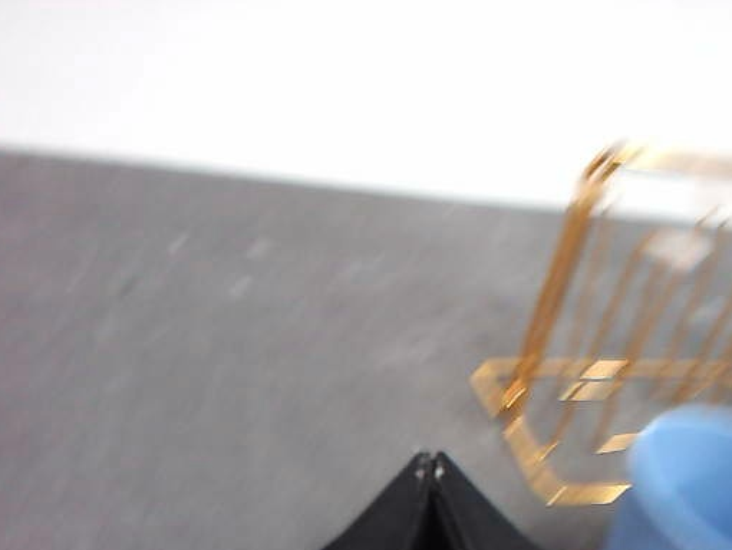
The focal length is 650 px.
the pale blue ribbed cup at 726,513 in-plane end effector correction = 0.124 meters to the right; 0.091 meters down
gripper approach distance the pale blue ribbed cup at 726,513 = 0.117 meters
